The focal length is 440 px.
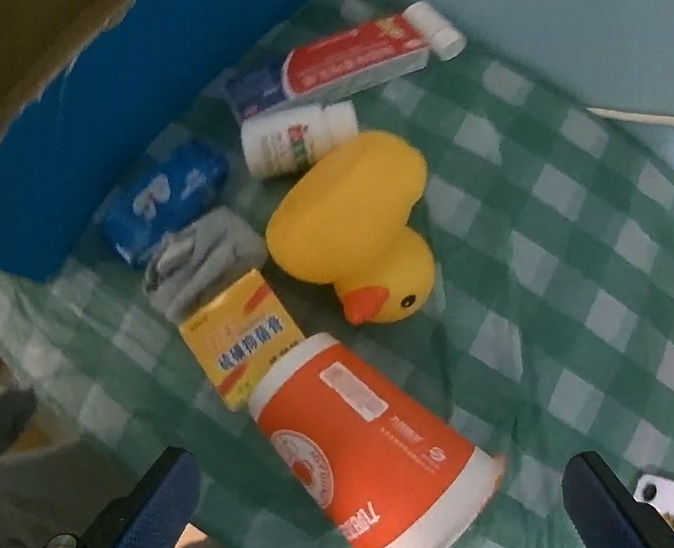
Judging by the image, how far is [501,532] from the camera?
0.655ft

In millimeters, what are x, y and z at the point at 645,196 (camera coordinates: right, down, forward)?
(206, -62, 244)

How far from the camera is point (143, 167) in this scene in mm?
283

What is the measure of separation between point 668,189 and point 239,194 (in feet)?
0.964

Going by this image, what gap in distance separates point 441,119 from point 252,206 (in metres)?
0.131

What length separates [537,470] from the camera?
207mm

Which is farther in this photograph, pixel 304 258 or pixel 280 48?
pixel 280 48

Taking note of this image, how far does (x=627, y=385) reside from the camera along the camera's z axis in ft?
0.697

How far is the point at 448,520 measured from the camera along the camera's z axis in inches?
5.70

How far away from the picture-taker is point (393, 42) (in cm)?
28.2

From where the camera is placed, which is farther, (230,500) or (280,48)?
(280,48)

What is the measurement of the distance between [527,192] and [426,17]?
0.156m

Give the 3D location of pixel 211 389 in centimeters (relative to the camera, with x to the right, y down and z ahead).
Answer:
(-7.2, 6.3, 23.5)

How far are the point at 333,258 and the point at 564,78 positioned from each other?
225mm

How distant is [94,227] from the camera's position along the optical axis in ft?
0.896

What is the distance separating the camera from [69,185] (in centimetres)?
24.0

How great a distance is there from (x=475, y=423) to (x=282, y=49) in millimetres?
291

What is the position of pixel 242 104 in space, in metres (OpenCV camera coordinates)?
(-0.065, -0.114, 0.275)

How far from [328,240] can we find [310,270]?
1.8 cm

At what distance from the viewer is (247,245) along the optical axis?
0.226m
